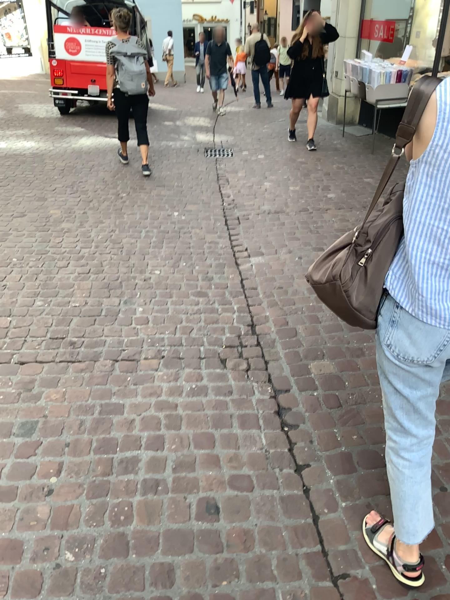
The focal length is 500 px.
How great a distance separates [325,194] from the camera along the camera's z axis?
4.96m

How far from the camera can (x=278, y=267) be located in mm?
3486

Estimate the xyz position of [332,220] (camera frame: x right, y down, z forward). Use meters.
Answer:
(0.93, -0.63, 4.27)

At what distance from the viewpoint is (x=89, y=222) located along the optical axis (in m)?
4.13

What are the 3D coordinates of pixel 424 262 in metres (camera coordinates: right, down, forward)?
(0.42, -0.06, 1.04)

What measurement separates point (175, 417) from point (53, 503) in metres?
0.60

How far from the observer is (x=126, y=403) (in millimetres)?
2186

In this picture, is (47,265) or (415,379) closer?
(415,379)

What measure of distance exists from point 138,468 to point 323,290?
1.10 m

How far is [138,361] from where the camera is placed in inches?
97.1

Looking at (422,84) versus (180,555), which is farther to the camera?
(180,555)

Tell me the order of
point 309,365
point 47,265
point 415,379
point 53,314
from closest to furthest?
point 415,379, point 309,365, point 53,314, point 47,265

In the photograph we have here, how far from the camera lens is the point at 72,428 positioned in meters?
2.03

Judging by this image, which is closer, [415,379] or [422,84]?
[422,84]

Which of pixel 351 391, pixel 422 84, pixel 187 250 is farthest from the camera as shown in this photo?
pixel 187 250

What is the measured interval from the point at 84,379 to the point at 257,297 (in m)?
1.22

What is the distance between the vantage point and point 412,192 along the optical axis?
1024 millimetres

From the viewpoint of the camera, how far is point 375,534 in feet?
4.87

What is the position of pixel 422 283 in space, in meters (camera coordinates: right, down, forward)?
(0.42, -0.02, 1.06)

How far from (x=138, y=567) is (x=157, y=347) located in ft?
3.95

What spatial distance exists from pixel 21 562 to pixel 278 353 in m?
1.47

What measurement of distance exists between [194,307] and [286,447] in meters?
1.19

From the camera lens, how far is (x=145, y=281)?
10.7ft
